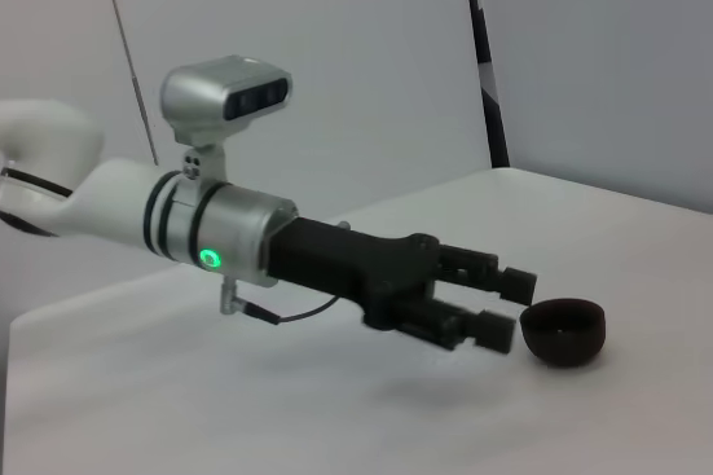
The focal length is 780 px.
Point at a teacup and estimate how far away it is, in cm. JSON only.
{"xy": [566, 331], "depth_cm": 50.2}
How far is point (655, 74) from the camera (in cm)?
71.2
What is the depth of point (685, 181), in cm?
71.7
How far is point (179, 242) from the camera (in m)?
0.489
